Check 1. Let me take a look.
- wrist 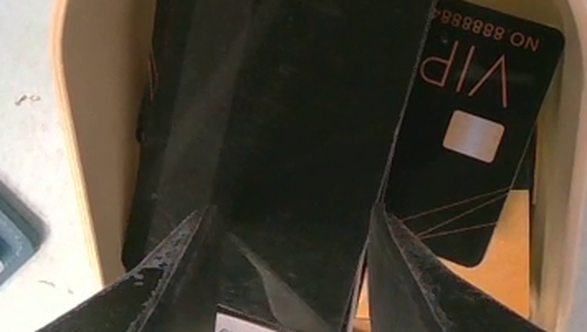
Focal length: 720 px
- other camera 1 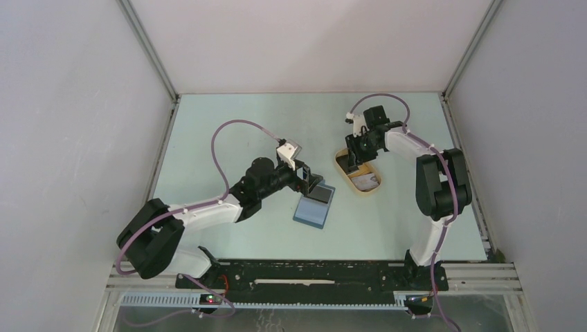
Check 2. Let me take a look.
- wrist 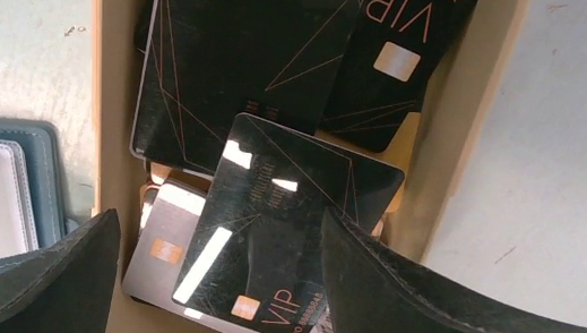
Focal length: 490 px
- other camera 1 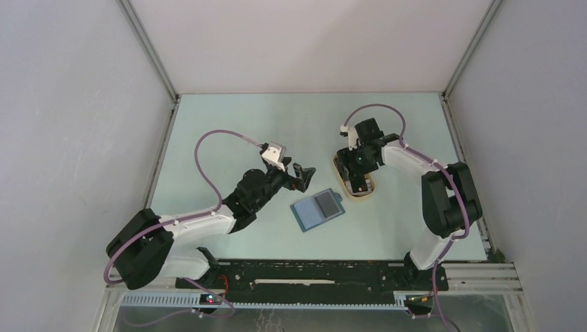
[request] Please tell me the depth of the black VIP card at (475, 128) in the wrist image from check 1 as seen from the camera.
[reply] 5.7 inches
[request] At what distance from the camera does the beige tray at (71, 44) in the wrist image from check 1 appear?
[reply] 5.4 inches
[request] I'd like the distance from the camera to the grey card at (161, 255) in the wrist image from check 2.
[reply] 6.8 inches
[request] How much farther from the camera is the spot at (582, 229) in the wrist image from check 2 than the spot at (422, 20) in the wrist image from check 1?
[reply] 2.2 inches
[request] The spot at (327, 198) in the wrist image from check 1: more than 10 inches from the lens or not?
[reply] no
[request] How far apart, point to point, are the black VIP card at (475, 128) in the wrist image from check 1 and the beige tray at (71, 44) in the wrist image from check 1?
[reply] 3.2 inches
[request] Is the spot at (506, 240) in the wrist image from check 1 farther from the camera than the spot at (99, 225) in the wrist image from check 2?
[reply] yes
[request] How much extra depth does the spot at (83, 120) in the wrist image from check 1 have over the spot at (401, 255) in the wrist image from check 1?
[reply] 1.1 inches
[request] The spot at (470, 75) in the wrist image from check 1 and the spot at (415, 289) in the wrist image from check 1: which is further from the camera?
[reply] the spot at (470, 75) in the wrist image from check 1
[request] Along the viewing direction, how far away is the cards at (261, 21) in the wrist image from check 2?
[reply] 5.3 inches
